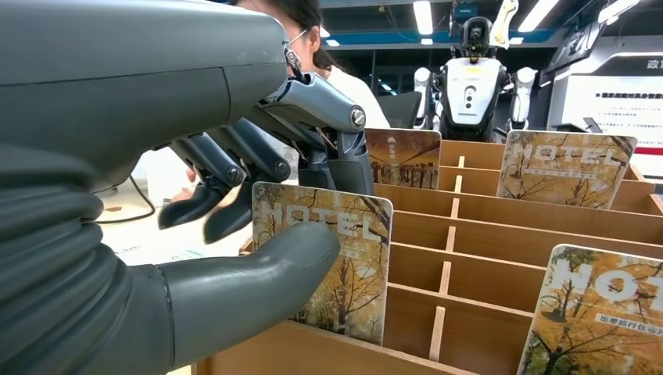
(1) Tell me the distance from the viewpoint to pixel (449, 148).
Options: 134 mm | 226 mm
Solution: 226 mm
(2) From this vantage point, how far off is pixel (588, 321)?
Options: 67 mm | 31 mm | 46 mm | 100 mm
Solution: 100 mm
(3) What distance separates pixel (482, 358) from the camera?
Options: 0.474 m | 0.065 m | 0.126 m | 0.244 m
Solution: 0.126 m
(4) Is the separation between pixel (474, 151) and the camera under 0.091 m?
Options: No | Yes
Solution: No
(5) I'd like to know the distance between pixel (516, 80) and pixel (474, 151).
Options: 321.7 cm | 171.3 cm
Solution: 171.3 cm
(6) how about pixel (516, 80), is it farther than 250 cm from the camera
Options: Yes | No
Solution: No
